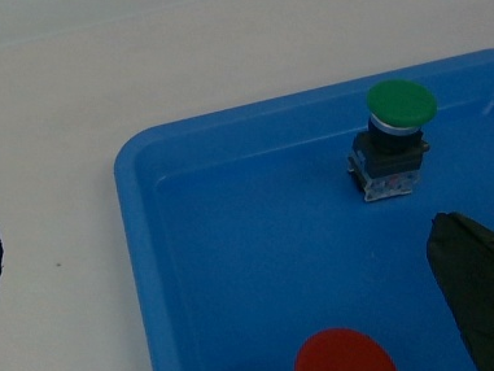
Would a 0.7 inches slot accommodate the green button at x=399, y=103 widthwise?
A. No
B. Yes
A. No
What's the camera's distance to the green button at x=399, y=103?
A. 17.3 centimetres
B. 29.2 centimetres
B. 29.2 centimetres
